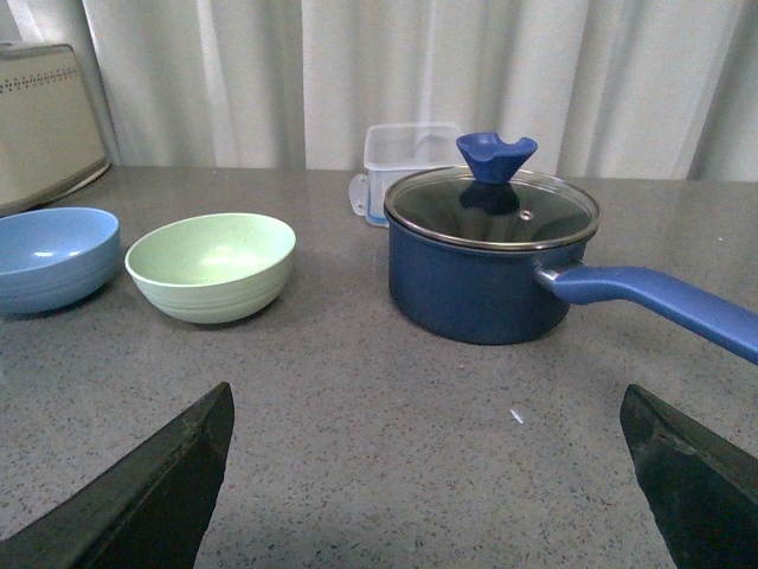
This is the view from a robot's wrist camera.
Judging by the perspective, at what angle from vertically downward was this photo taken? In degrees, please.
Approx. 60 deg.

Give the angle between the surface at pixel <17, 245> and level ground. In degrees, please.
Approx. 59 deg.

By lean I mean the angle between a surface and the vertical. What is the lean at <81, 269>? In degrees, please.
Approx. 16 deg.

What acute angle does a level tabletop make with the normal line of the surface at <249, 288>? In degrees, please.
Approx. 12 deg.

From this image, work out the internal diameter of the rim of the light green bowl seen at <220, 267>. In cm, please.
Approx. 13 cm.

